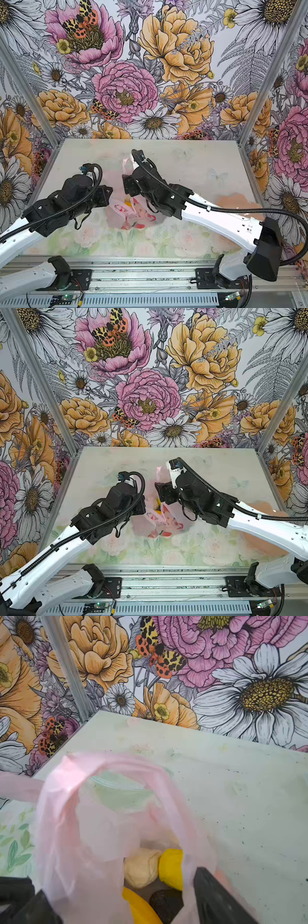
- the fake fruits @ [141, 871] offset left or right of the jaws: right: 19 mm
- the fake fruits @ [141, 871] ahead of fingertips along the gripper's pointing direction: 145 mm
